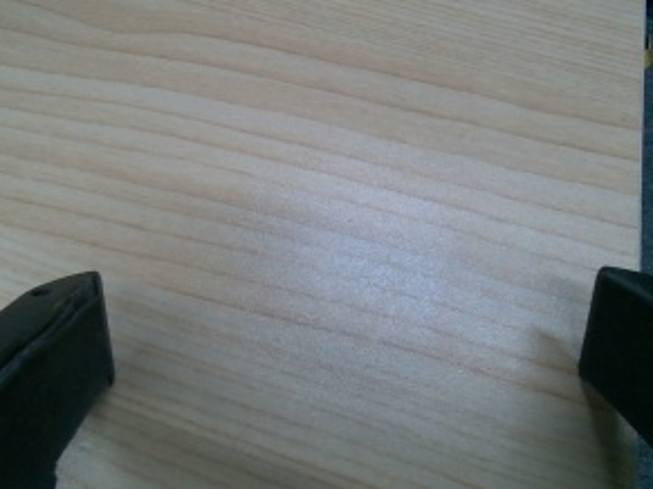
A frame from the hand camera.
Estimate the distance that separates point column 615, row 135 and point column 247, row 108.
a) 3.8 inches
b) 7.3 inches
Answer: a
Report the depth value at point column 149, row 373.
a) 5.8 inches
b) 3.8 inches
c) 8.8 inches
Answer: b
In terms of distance from the camera, by what margin does point column 247, row 108 exceed point column 3, row 443?
a) 2.9 inches
b) 1.7 inches
Answer: a
camera to point column 636, row 382 distance pls
a) 3.0 inches
b) 1.9 inches
Answer: a
What's the distance from my viewpoint to point column 164, row 306?
a) 2.1 inches
b) 4.1 inches
Answer: b
What's the camera depth reading for point column 317, row 389?
a) 0.9 inches
b) 1.8 inches
c) 3.9 inches
Answer: c
Estimate the true distance between point column 636, row 382 and point column 3, row 443.
a) 2.1 inches
b) 3.5 inches
Answer: b
